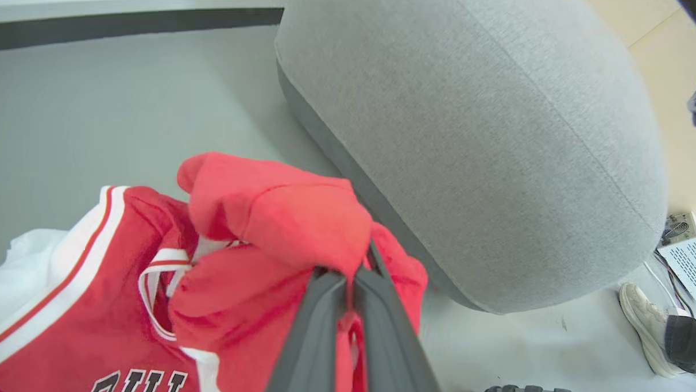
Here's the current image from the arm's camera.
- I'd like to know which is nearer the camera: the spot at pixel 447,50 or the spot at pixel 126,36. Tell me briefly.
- Looks like the spot at pixel 447,50.
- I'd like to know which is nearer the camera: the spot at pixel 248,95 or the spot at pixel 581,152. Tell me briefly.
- Looks like the spot at pixel 581,152.
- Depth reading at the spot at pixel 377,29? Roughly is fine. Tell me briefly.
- I'd estimate 32 centimetres.
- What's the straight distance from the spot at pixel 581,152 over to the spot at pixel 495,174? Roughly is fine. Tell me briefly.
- Best guess: 8 centimetres.
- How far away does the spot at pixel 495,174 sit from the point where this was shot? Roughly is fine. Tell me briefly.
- The spot at pixel 495,174 sits about 30 centimetres away.
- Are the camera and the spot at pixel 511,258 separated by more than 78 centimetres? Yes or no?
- No
